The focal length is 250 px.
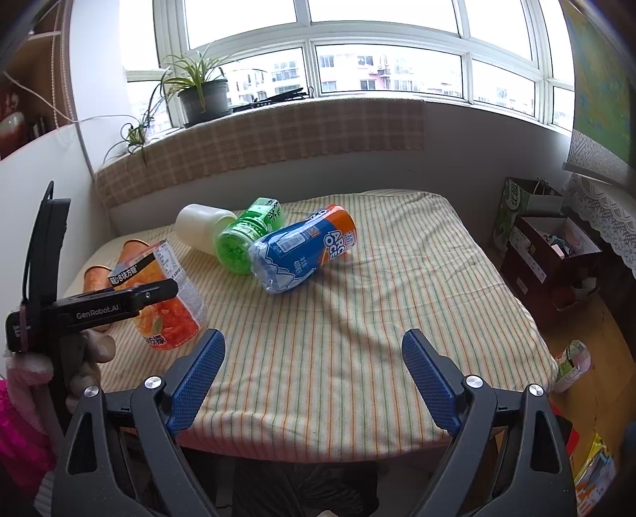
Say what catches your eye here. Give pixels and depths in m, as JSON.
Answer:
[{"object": "bag", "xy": [513, 202], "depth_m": 0.508}]

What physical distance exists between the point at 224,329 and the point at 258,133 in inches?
16.94

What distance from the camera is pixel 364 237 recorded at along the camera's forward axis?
0.347 meters

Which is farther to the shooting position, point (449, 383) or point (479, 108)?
point (479, 108)

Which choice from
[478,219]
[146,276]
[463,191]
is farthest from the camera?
[478,219]

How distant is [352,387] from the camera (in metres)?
0.187

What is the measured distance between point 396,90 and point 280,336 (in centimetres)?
134.8

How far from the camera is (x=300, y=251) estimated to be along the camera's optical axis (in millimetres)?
257

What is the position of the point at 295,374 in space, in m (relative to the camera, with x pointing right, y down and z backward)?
(-0.016, 0.098, -0.202)

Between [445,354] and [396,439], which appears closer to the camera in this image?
[396,439]

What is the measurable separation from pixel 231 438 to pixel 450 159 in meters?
0.681

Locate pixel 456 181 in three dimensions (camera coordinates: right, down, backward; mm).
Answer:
(379, -221, -544)

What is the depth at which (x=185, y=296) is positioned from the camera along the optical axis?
210 millimetres

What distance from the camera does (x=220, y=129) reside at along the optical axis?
46.8cm

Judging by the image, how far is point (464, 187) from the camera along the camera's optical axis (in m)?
0.554

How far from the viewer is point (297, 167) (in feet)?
1.752

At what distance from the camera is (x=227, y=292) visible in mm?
297

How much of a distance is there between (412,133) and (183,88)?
0.614 metres
